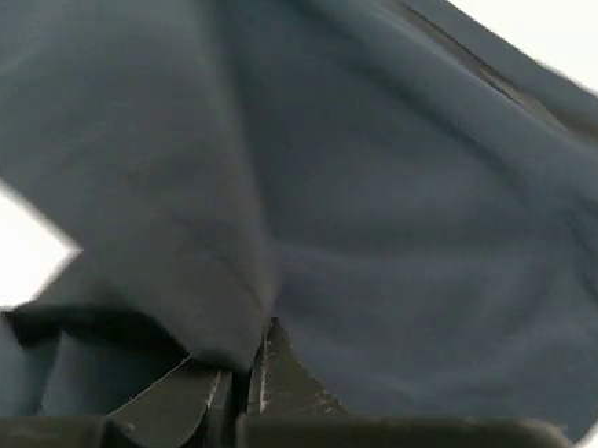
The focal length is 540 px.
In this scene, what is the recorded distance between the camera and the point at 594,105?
28.3 cm

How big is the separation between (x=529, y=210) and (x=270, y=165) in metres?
0.135

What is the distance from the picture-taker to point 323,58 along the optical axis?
246 millimetres

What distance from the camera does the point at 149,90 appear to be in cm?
22.2

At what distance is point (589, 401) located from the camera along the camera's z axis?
12.22 inches

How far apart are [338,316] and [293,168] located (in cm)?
7.5

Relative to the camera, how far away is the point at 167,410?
0.080 meters

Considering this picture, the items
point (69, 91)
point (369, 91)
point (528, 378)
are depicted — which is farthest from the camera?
point (528, 378)

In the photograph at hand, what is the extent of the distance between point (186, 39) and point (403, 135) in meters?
0.108

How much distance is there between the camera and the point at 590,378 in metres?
0.307

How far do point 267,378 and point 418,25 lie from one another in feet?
0.664

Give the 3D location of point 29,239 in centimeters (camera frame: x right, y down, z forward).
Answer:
(-14.8, 0.9, 28.9)

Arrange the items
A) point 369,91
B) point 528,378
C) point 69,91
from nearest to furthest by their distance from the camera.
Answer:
point 69,91 < point 369,91 < point 528,378

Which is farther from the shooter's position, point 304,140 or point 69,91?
point 304,140

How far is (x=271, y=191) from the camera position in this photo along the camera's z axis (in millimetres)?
256

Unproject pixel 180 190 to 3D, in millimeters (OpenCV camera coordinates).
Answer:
(-48, -14, 220)

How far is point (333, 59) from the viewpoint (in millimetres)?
247

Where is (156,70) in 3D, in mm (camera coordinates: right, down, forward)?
(-58, -62, 222)

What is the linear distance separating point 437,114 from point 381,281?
83mm

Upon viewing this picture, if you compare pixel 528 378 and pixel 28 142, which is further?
pixel 528 378

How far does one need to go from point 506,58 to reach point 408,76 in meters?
0.054

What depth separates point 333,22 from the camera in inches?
9.42

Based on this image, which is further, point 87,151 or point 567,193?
point 567,193
